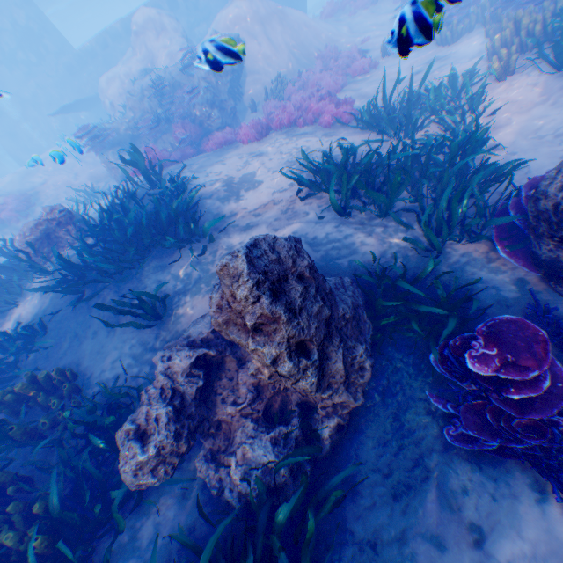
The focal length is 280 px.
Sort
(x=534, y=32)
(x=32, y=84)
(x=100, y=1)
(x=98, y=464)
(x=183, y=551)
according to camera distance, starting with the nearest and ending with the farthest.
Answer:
1. (x=183, y=551)
2. (x=98, y=464)
3. (x=534, y=32)
4. (x=32, y=84)
5. (x=100, y=1)

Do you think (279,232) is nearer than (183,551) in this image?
No

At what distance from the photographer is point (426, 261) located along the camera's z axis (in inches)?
189

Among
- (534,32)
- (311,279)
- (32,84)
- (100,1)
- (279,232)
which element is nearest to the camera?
(311,279)

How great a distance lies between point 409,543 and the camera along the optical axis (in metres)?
3.03

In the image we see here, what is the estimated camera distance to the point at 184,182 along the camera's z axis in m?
8.29

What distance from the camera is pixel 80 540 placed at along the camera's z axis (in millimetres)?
3441

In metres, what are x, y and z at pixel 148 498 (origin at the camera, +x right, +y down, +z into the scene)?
(-1.98, 3.21, 4.17)

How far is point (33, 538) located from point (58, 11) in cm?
6165

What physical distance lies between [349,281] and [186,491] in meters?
3.94

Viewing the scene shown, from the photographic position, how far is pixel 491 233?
4922mm

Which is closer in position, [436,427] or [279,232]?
[436,427]

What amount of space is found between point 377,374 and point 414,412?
65cm

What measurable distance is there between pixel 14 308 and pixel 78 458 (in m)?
5.89

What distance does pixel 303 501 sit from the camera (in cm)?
357

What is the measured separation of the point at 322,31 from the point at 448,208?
1627 cm

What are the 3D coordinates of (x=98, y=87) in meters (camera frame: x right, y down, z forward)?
(-15.99, -16.91, 24.55)

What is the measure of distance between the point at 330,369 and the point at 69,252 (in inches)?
336

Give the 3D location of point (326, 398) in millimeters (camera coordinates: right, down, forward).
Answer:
(563, 1459, 3496)

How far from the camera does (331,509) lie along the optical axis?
3453mm

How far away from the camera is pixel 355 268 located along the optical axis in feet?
16.4

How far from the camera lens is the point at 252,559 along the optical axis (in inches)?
109

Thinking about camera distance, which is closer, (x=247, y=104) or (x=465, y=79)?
(x=465, y=79)
